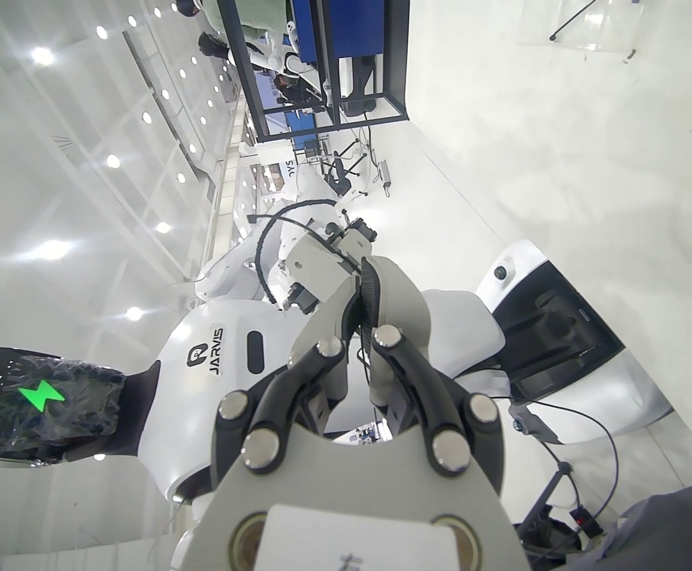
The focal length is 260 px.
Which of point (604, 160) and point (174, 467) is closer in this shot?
point (604, 160)

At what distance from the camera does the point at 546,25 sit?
0.800ft

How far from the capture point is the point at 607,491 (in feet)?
3.14

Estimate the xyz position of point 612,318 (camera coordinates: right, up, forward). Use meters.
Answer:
(0.266, -0.050, 0.253)

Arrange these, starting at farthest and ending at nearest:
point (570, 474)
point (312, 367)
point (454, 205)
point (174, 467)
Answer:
point (454, 205)
point (570, 474)
point (174, 467)
point (312, 367)

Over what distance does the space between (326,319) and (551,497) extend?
6.280 ft

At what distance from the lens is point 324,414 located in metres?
0.09

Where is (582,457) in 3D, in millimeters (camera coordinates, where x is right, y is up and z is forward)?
(1050, -866, 1092)

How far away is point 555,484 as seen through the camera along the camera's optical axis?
1076mm

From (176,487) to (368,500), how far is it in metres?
0.43

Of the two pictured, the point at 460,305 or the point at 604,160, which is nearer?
the point at 604,160

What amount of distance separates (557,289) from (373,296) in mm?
918

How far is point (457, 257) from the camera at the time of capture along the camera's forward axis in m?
1.76

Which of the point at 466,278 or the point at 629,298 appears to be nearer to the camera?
the point at 629,298

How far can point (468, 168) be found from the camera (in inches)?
16.98

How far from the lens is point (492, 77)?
33.4cm

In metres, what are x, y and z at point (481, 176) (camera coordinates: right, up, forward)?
(0.203, 0.148, 0.405)

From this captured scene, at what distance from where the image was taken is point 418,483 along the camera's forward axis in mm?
53

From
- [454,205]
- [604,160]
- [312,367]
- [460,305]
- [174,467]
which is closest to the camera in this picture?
[312,367]

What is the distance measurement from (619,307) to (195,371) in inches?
19.67

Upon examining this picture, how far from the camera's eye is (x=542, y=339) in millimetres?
800

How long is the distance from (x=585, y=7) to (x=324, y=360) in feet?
1.19

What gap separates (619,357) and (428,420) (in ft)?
2.71
